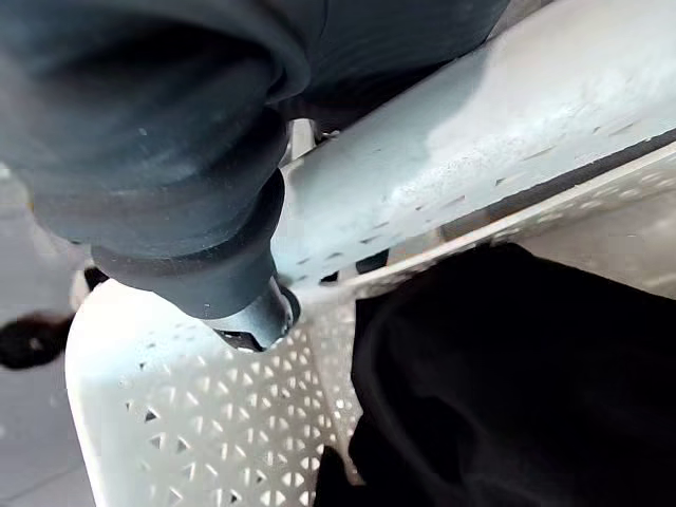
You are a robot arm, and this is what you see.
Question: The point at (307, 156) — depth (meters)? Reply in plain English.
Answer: From where the picture was taken, the point at (307, 156) is about 0.08 meters away.

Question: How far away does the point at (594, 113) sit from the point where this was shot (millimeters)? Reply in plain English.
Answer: Seen from the camera, the point at (594, 113) lies at a depth of 62 millimeters.

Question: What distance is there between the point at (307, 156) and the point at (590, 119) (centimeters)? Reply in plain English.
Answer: Measured in 3D, the distance from the point at (307, 156) to the point at (590, 119) is 6 centimeters.

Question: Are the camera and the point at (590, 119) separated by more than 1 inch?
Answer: yes

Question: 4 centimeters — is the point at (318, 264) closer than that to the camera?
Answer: no

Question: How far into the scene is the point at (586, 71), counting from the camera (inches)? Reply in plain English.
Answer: Along the camera's viewing axis, the point at (586, 71) is 2 inches out.

